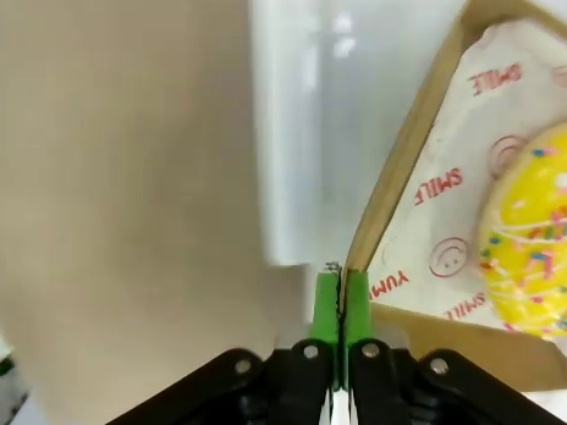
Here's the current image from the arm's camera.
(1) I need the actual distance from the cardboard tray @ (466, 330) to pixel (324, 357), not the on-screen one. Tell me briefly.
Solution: 9.6 cm or so.
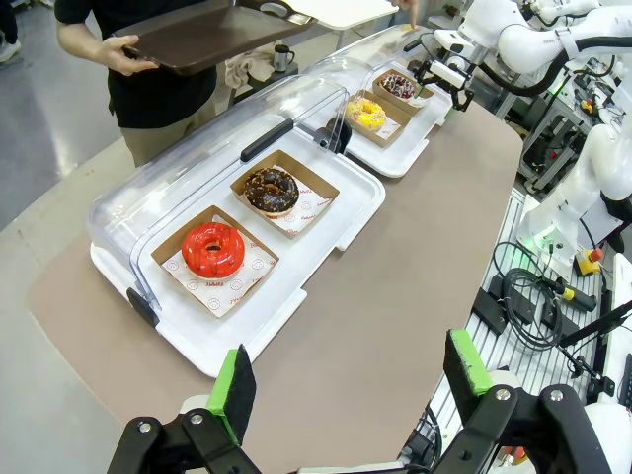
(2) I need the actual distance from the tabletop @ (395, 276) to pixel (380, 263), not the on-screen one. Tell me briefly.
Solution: 3.5 cm or so.
